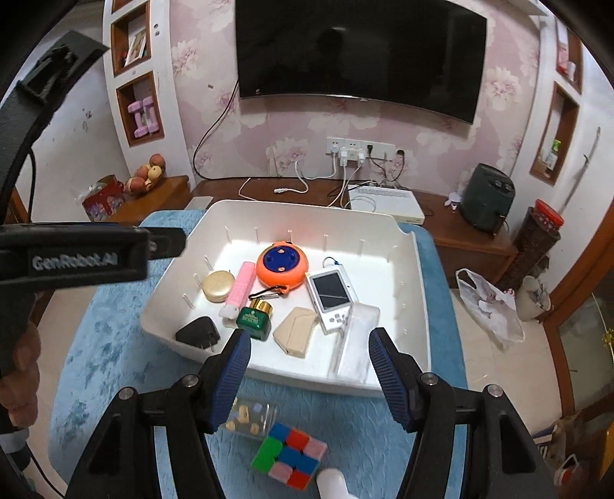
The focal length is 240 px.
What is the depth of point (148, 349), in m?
0.274
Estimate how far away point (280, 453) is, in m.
0.164
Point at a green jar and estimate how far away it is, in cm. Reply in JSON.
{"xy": [255, 316], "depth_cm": 27.6}
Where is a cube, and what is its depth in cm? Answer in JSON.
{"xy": [291, 458], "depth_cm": 16.2}
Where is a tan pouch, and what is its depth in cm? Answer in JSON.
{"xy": [297, 336], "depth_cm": 27.4}
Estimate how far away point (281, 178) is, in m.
1.165
